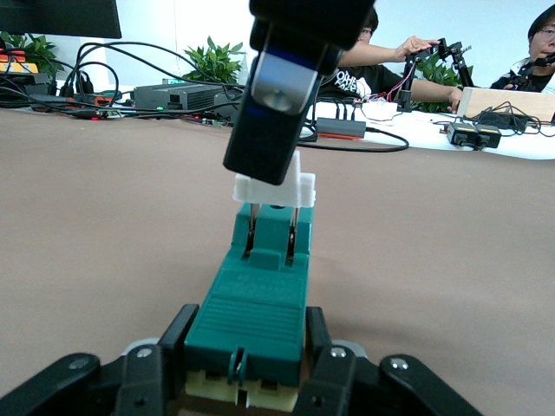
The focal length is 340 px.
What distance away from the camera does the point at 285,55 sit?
121 millimetres

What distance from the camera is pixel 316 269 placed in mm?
223

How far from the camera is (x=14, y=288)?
186 millimetres

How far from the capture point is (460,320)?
0.186m

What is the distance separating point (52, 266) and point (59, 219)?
0.070 m

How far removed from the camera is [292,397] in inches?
4.86

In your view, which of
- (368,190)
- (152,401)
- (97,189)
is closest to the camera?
(152,401)

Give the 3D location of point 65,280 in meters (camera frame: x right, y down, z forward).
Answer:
(-0.126, 0.040, 0.196)

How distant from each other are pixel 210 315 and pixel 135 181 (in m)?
0.257

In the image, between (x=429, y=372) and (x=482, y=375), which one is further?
(x=482, y=375)

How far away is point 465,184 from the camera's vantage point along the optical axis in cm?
41.3

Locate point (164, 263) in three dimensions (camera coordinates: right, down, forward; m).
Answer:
(-0.075, 0.034, 0.218)

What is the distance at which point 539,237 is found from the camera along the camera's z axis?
0.288 m

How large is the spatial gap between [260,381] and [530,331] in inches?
6.12

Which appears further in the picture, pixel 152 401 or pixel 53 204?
pixel 53 204

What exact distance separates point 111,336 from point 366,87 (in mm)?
1762

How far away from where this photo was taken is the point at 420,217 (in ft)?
1.025

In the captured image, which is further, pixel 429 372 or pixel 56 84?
pixel 56 84

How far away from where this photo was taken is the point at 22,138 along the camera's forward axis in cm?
47.1

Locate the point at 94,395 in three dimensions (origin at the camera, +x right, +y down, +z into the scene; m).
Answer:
(-0.057, 0.057, 0.103)

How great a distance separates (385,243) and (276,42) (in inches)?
7.34

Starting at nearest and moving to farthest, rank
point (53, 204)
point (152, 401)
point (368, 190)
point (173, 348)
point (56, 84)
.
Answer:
1. point (152, 401)
2. point (173, 348)
3. point (53, 204)
4. point (368, 190)
5. point (56, 84)
